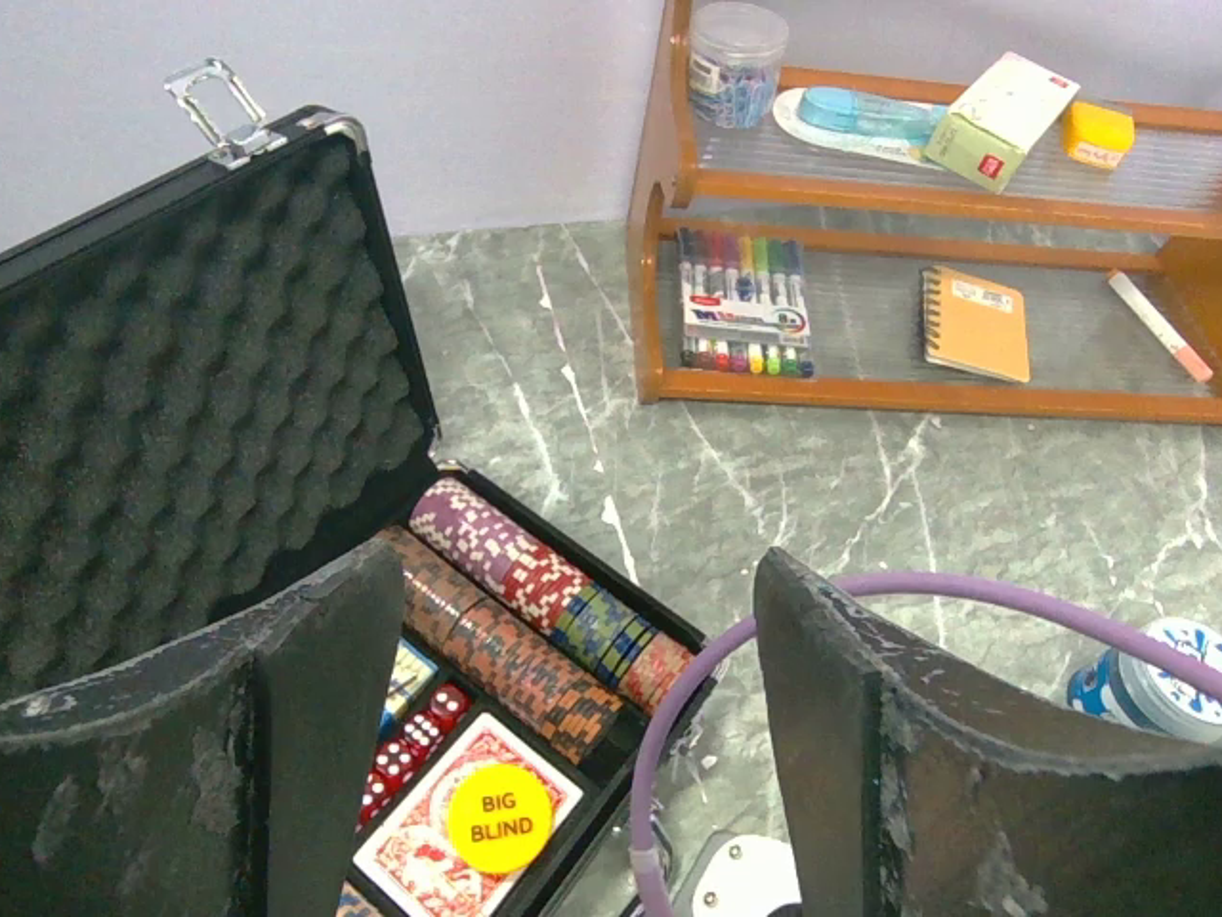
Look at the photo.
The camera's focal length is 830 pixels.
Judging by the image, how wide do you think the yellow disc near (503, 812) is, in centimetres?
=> Approx. 4.8 cm.
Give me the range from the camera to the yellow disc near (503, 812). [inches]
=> Approx. 15.2 in.
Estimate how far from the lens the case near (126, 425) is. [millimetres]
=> Approx. 336 mm.
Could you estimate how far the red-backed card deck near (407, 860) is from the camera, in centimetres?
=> Approx. 37.6 cm.
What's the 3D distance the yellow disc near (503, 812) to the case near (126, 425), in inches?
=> Approx. 9.4 in.
